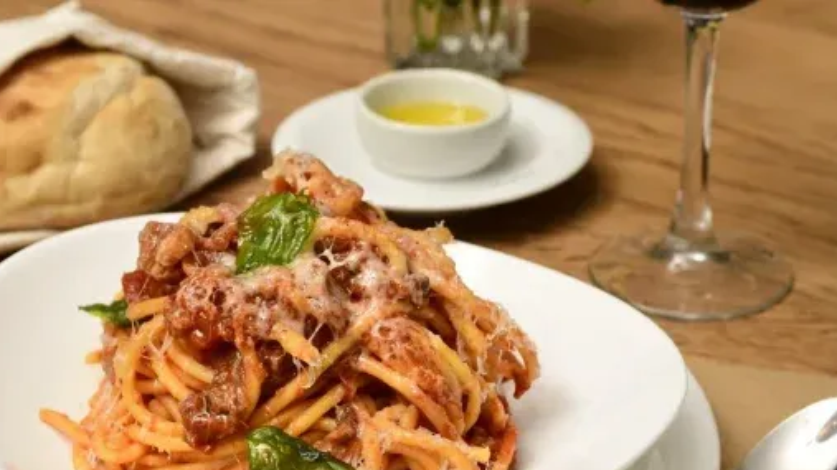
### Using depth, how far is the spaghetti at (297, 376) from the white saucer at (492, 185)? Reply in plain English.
Roughly 27.7 cm in a straight line.

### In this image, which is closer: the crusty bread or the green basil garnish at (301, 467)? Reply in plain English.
The green basil garnish, I think.

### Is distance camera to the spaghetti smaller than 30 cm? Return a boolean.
false

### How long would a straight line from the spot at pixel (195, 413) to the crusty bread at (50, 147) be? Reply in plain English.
Roughly 23.9 cm in a straight line.

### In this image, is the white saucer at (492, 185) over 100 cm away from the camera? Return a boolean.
false

